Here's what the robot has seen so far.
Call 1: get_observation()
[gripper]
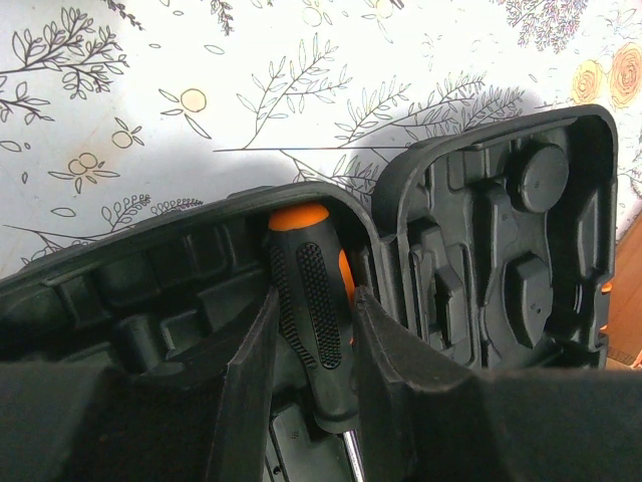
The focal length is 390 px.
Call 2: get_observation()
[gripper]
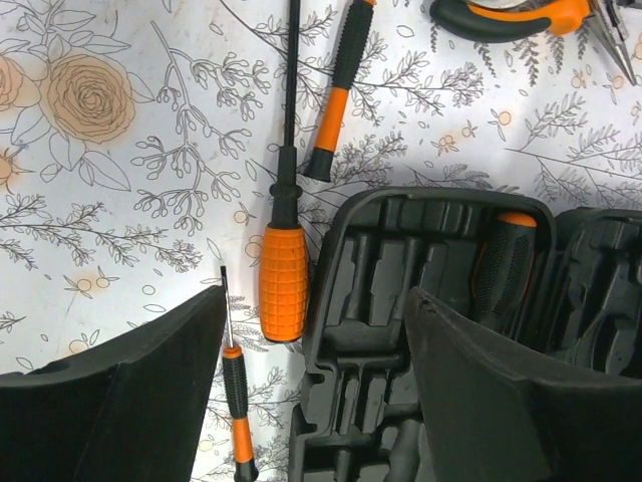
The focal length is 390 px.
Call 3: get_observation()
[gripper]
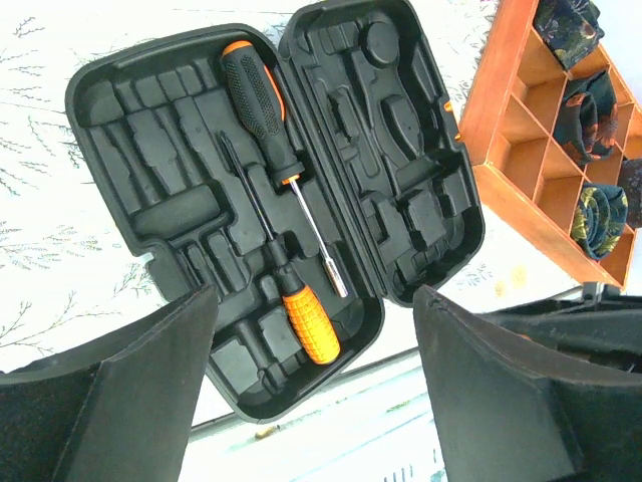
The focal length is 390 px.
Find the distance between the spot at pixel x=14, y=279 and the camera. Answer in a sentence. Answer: From the look of it, the spot at pixel x=14, y=279 is 8.6 inches from the camera.
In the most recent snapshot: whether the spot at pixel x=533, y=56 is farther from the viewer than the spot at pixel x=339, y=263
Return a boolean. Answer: True
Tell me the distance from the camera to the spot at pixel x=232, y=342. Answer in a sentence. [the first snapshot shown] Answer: From the lens, the spot at pixel x=232, y=342 is about 3.6 inches away.
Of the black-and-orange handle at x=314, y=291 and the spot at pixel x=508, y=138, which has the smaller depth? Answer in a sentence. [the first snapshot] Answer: Comparing how far the black-and-orange handle at x=314, y=291 and the spot at pixel x=508, y=138 are from the camera, the nearer is the black-and-orange handle at x=314, y=291.
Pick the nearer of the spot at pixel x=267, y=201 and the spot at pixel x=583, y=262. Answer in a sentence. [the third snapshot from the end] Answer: Between the spot at pixel x=267, y=201 and the spot at pixel x=583, y=262, the one closer to the camera is the spot at pixel x=267, y=201.
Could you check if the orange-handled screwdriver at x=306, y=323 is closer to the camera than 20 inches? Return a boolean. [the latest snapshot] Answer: True
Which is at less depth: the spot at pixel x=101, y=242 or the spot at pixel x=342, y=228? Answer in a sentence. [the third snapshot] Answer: The nearer to the camera, of the spot at pixel x=101, y=242 and the spot at pixel x=342, y=228, is the spot at pixel x=101, y=242.
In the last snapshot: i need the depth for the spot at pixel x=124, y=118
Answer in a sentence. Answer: The camera is separated from the spot at pixel x=124, y=118 by 8.9 inches.
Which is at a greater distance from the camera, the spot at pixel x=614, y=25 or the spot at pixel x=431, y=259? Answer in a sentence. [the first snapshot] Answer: Out of the spot at pixel x=614, y=25 and the spot at pixel x=431, y=259, the one further from the camera is the spot at pixel x=614, y=25.
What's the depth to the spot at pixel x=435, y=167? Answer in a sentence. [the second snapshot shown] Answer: In camera coordinates, the spot at pixel x=435, y=167 has a depth of 9.2 inches.
